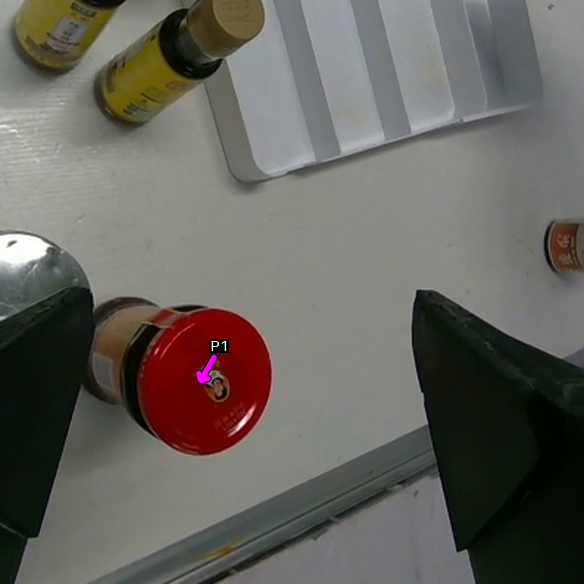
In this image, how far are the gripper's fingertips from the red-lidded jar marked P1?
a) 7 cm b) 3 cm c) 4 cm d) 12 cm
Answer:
d) 12 cm
